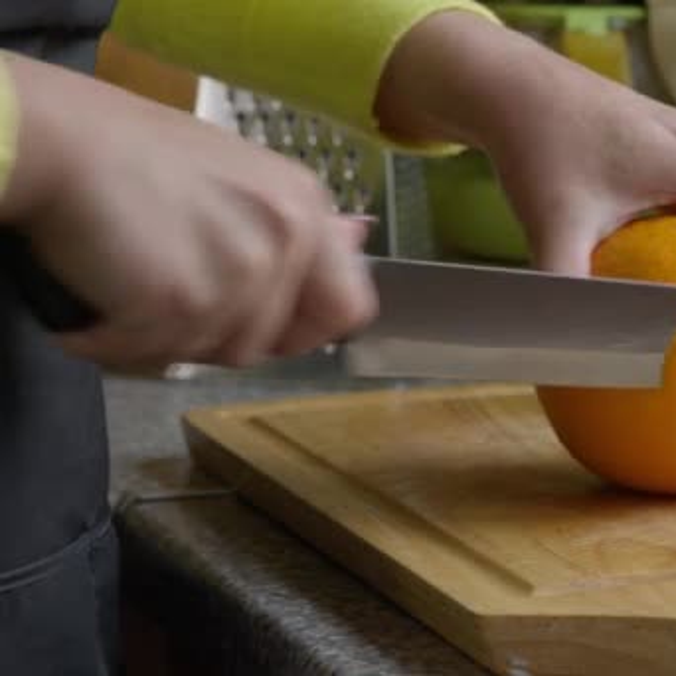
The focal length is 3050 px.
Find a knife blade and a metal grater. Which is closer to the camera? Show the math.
Knife blade: pixel (570, 325), depth ≈ 94.4 cm
Metal grater: pixel (331, 163), depth ≈ 136.7 cm
Compare the depths: 94.4 < 136.7
Closer: knife blade
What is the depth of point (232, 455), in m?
1.084
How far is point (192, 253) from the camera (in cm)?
77.7
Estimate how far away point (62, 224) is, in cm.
77.2
